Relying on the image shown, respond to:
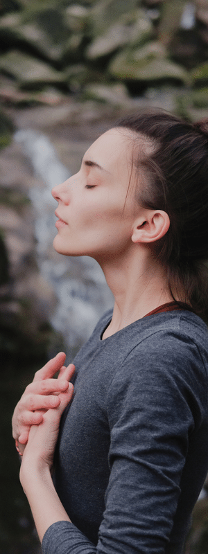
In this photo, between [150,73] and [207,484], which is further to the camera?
[150,73]

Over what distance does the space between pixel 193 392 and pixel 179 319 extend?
22cm

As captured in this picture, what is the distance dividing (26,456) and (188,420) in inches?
19.1

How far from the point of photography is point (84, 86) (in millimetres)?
13641

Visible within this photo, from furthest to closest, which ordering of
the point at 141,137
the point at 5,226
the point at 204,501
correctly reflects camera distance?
the point at 5,226 → the point at 204,501 → the point at 141,137

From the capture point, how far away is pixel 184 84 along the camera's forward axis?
12961mm

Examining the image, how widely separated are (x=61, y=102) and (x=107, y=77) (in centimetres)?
253

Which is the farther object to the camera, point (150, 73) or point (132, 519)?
point (150, 73)

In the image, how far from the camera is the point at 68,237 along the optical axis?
1350 millimetres

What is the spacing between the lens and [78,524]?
124 cm

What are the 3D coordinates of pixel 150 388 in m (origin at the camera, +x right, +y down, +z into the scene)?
(0.10, 0.24, 0.97)

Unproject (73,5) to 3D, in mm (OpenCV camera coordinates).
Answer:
(-1068, -9615, 16219)

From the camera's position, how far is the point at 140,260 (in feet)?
4.35

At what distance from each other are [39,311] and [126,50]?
11339 millimetres

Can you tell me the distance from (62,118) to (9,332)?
710 centimetres

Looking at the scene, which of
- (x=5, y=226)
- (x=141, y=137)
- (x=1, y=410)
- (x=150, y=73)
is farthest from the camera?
(x=150, y=73)

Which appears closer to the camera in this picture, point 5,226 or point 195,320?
point 195,320

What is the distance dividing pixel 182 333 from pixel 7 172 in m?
6.92

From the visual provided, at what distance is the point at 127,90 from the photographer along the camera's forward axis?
42.9ft

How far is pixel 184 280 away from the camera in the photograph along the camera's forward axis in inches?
53.2

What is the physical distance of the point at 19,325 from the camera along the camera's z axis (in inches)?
208

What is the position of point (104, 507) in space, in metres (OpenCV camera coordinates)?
(0.00, 0.60, 1.20)

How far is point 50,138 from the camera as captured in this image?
33.0 ft
